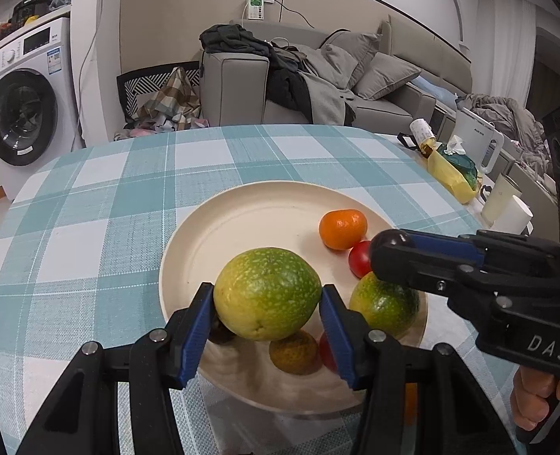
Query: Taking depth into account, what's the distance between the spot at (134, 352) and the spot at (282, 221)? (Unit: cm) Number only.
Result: 20.5
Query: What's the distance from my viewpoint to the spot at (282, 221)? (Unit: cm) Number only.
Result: 25.4
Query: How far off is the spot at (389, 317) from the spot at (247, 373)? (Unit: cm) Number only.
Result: 10.4
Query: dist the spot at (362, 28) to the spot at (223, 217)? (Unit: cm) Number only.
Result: 222.4
